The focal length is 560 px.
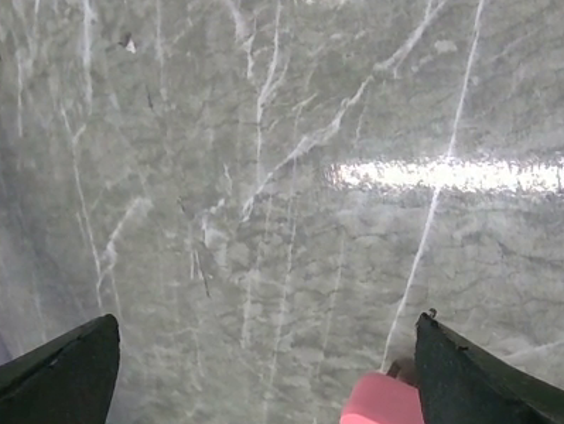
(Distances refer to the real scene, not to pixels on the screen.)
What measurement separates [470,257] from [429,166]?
0.155ft

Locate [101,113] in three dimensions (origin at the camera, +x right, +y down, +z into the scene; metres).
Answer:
(-0.128, -0.069, 0.400)

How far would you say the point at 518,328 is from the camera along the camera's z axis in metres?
0.256

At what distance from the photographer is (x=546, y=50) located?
0.206 m

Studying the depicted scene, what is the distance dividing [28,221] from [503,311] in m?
0.464

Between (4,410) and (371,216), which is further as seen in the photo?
(371,216)

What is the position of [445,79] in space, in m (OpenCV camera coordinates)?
(0.068, -0.054, 0.234)

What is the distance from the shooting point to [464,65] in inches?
8.95

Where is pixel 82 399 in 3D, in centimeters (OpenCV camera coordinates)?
(-4.4, 4.2, 12.0)

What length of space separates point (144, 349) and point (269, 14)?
13.51 inches

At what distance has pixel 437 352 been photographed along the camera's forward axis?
0.122 metres

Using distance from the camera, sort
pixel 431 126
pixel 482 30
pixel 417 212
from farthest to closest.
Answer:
pixel 417 212 > pixel 431 126 > pixel 482 30

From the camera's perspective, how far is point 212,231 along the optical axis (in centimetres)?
37.1

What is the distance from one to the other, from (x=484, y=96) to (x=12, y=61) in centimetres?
37.6

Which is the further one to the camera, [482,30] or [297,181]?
[297,181]

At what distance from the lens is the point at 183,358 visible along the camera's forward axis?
468 millimetres

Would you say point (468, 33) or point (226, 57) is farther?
point (226, 57)

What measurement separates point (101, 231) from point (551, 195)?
14.08 inches

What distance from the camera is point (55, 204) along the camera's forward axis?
50.1 cm

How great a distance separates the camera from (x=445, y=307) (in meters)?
0.277

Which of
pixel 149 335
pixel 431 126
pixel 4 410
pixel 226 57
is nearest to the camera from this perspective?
pixel 4 410

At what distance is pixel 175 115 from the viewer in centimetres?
35.0
